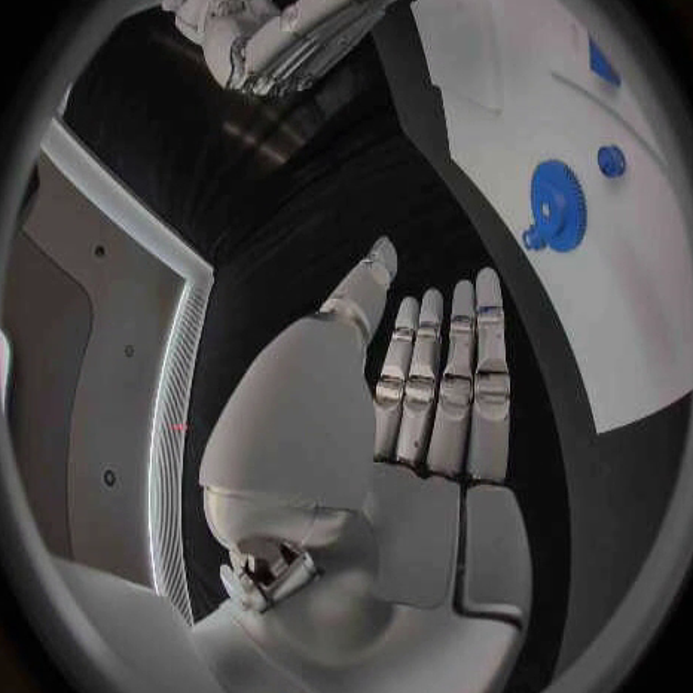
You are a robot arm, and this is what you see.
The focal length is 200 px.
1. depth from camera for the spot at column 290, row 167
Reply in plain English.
Somewhere near 107.8 cm.
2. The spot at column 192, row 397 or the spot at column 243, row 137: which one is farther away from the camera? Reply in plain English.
That would be the spot at column 192, row 397.
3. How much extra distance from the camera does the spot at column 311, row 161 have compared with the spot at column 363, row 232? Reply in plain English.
16.9 cm, approximately.
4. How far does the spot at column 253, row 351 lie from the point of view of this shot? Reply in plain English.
The depth is 109.8 cm.
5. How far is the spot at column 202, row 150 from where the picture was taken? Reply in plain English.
I'd say 83.7 cm.
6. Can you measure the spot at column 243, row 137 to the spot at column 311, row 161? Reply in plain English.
About 44.1 cm apart.
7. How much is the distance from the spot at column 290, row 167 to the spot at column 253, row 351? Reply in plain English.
It's about 95.6 cm.
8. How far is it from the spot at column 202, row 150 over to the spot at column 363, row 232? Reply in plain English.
Approximately 110.4 cm.
